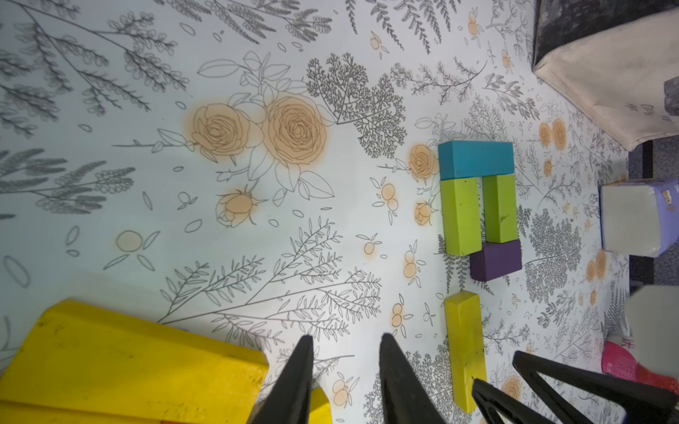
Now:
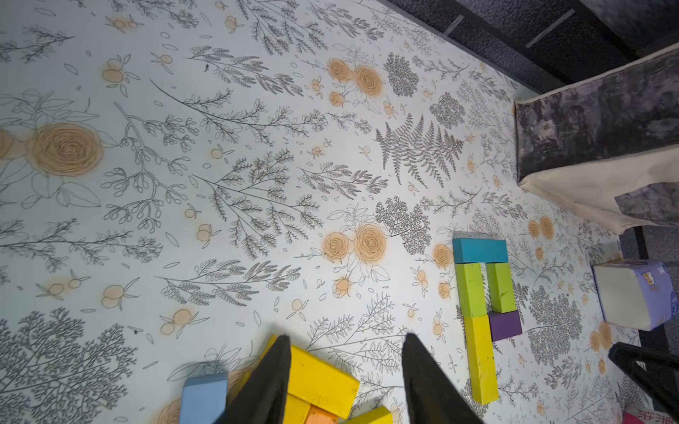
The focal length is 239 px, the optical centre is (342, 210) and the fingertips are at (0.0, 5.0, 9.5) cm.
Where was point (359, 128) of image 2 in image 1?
out of view
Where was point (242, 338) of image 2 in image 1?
out of view
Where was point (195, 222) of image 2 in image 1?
out of view
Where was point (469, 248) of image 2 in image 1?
[464, 156]
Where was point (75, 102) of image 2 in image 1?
out of view
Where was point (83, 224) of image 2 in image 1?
out of view
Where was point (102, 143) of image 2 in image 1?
out of view
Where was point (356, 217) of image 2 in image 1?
[266, 79]
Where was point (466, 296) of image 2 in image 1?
[455, 225]
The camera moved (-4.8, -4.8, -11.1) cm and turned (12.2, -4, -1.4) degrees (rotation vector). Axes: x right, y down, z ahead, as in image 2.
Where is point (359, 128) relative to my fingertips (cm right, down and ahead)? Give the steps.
Match in image 1: out of view, so can't triangulate
Depth by eye ≈ 28.7 cm
Right of the camera ≈ 2.1 cm
Down from the camera ≈ -9.3 cm
From the fingertips = (right, down, depth) − fingertips = (2.1, -9.3, 28.7) − (0.0, 5.0, 9.5) = (2.1, -14.3, 19.2) cm
Between the fingers? no
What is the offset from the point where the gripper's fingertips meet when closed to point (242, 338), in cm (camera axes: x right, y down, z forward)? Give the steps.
Match in image 1: out of view, so can't triangulate
Depth by eye ≈ 19.9 cm
Right of the camera ≈ -8.3 cm
Down from the camera ≈ 10.0 cm
From the fingertips = (right, down, depth) − fingertips = (-8.3, 10.0, 19.9) − (0.0, 5.0, 9.5) = (-8.3, 5.0, 10.4) cm
Between the fingers? no
